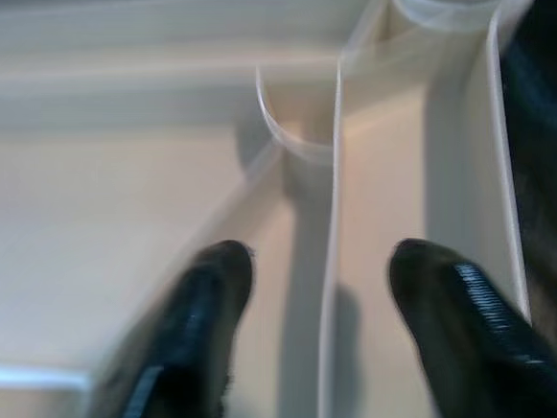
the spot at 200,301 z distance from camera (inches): 2.8
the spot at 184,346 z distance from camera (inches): 2.4
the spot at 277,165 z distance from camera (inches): 6.0
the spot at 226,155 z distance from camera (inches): 6.3
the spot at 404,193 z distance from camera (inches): 5.6
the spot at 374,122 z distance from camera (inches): 6.1
